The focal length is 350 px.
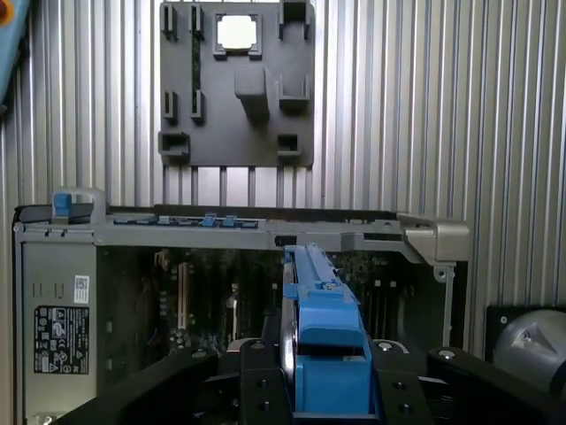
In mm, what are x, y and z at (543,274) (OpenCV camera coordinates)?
(378, 82, 501)

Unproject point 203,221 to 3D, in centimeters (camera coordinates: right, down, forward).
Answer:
(-7.6, 0.4, 34.1)

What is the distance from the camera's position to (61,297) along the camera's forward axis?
0.321 m

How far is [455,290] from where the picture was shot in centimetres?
32.9

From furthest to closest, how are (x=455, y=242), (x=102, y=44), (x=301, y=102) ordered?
(x=102, y=44) → (x=301, y=102) → (x=455, y=242)

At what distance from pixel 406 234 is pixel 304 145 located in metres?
0.202

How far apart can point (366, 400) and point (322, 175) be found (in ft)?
1.308

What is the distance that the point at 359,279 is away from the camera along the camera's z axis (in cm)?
47.3

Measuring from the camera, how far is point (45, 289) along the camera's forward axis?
1.048 feet

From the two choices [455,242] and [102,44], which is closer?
[455,242]

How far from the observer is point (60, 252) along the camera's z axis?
0.316m

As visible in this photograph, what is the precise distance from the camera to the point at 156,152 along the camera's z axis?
1.559ft

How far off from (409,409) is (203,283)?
1.365 feet

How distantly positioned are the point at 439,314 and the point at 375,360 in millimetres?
279

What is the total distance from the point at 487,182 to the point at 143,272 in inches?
18.80

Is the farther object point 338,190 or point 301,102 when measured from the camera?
point 338,190

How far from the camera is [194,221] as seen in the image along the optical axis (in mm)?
343

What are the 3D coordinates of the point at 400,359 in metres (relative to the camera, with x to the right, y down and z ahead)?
(0.037, 0.044, 0.109)

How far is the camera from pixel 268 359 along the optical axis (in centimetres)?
10.3

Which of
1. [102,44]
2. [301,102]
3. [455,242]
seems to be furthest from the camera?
[102,44]

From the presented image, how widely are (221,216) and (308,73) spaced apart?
0.222m

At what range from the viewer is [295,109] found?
1.539 feet

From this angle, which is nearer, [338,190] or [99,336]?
[99,336]
